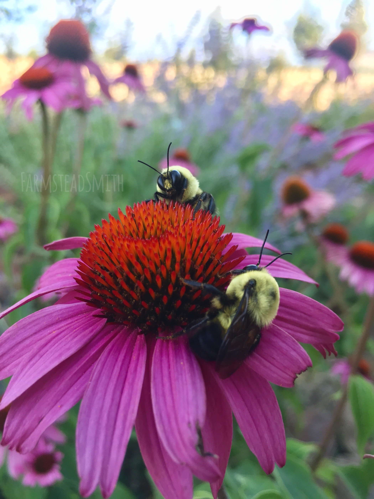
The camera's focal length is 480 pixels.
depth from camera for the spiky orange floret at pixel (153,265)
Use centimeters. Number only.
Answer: 10.6
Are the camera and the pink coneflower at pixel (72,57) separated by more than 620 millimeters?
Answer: no
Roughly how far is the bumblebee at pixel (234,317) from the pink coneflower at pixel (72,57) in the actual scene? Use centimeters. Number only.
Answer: 21.5
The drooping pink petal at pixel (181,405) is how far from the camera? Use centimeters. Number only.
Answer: 8.7
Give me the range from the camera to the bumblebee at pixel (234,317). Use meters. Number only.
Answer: 0.093
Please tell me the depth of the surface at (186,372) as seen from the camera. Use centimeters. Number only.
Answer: 9.2
